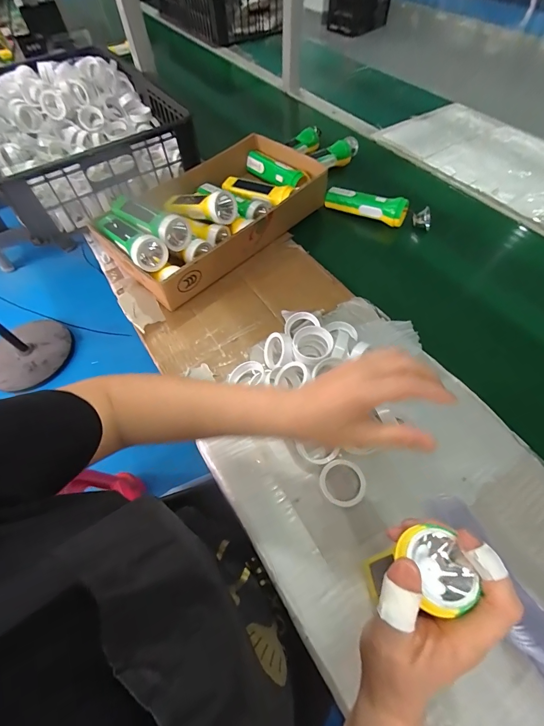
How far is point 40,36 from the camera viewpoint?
3.965 feet

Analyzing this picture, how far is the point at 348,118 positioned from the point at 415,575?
1.182 meters

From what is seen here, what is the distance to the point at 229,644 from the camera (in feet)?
0.678

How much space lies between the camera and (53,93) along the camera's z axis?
2.471 feet

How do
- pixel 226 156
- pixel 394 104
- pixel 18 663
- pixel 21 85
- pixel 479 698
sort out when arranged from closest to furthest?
pixel 18 663 < pixel 479 698 < pixel 226 156 < pixel 21 85 < pixel 394 104

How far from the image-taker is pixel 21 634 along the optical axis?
14.2 centimetres

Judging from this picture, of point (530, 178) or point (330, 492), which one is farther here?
point (530, 178)

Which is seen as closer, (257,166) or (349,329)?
(349,329)

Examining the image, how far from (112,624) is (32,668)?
35 mm

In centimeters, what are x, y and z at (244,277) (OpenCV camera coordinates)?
(-5.0, -15.2, 58.0)

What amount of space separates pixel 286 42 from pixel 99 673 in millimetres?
1367

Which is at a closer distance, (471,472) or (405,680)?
(405,680)

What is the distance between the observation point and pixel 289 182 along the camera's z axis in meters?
0.672

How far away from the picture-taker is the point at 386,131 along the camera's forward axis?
0.856 meters

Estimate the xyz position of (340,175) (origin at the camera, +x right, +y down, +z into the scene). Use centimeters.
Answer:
(19.5, -53.1, 92.1)

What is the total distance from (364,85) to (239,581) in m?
1.483

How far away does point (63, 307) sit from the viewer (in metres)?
1.866

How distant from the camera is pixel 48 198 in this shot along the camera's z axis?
65.2cm

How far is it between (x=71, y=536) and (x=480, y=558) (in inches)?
9.84

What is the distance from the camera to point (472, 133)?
838 millimetres

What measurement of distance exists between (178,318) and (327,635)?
1.522ft

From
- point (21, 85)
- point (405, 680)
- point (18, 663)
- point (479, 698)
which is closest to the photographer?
point (18, 663)

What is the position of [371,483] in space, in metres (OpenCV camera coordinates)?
(0.118, 0.143, 0.387)
